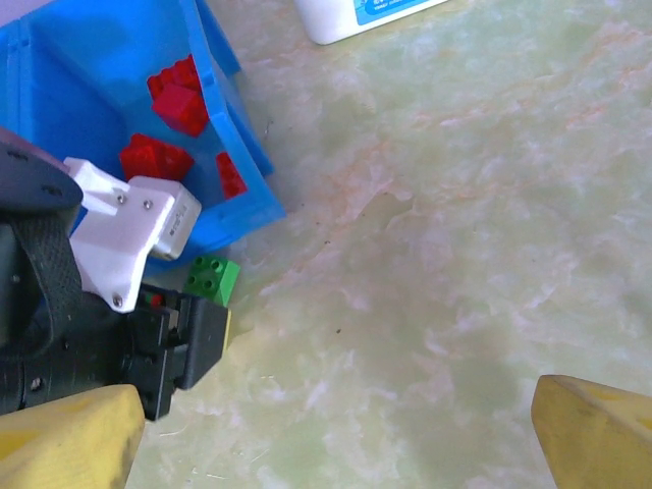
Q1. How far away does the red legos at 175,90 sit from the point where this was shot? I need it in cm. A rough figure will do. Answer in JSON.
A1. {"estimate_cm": 37}

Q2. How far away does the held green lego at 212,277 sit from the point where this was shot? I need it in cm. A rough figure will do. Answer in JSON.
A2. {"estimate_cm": 31}

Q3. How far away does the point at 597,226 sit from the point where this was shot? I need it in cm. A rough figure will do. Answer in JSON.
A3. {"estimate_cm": 28}

